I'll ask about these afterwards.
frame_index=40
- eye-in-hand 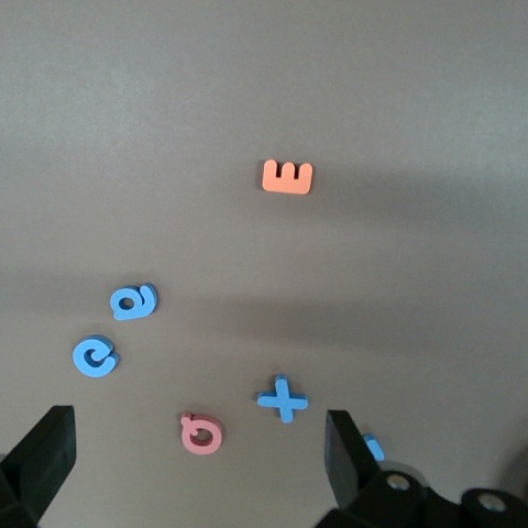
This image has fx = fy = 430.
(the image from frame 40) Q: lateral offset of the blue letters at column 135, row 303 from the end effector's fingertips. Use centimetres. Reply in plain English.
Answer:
Looks like 5.7 cm to the left.
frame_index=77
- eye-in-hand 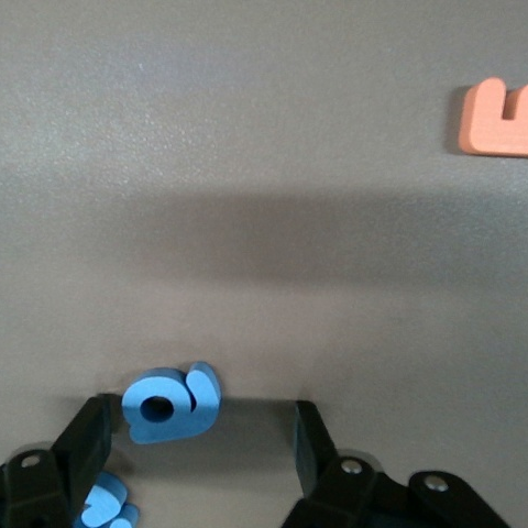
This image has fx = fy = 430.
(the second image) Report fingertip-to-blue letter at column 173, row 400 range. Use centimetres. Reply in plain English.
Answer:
I'd put it at 2.8 cm.
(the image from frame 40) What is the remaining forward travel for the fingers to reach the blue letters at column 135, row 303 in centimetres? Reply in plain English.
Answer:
About 15.0 cm along the axis.
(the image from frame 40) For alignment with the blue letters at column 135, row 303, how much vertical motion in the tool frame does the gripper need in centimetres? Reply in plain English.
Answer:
2.4 cm up.
